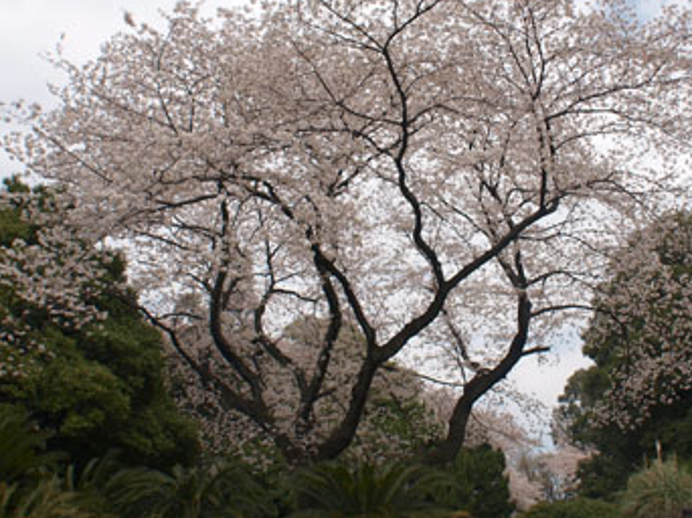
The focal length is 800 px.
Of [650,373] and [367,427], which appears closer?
[650,373]

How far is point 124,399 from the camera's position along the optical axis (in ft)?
41.2

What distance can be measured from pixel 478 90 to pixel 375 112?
4.75ft

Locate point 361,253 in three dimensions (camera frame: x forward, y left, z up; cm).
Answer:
(1249, -25, 9)

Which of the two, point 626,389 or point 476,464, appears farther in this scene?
point 476,464

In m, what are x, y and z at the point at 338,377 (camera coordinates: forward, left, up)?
(15.45, 0.10, -2.22)

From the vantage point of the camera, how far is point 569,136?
1069cm

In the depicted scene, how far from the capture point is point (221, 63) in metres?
11.2

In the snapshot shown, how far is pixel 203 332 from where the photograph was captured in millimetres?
16771

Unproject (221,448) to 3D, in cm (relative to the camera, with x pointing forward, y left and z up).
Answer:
(1671, 243, -376)

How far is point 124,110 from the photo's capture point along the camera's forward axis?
37.8 ft

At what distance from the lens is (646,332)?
1384cm

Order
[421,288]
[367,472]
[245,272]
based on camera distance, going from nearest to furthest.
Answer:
1. [367,472]
2. [245,272]
3. [421,288]

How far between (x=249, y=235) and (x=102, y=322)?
2.68 m

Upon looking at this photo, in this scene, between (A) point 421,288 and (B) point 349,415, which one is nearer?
(B) point 349,415

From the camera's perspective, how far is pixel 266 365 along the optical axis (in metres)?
16.4

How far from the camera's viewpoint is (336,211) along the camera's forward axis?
1031cm

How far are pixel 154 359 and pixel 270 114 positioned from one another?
16.7 ft

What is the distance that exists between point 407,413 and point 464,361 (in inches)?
148

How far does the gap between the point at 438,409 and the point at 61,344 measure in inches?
306

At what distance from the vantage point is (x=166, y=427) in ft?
46.0

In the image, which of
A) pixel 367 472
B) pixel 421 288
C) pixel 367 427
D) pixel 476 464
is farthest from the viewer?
pixel 476 464

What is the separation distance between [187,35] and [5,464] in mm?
6423
